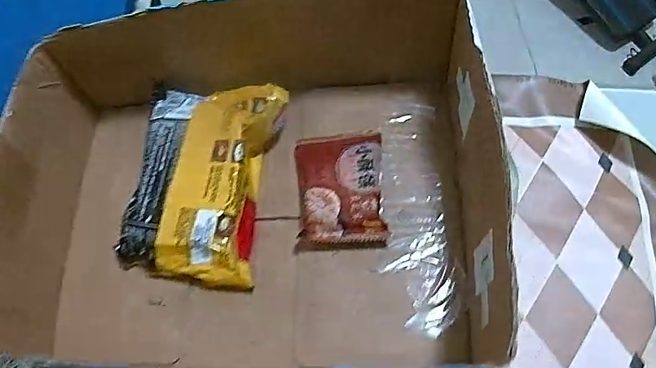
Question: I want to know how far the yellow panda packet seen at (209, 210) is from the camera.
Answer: 35.3 centimetres

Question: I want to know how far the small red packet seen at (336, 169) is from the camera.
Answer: 37.5 centimetres

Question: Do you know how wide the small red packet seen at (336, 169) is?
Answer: 6.0 centimetres

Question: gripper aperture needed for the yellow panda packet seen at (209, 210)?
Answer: 6.6 centimetres

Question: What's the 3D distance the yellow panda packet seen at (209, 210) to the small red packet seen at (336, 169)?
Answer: 9.9 centimetres

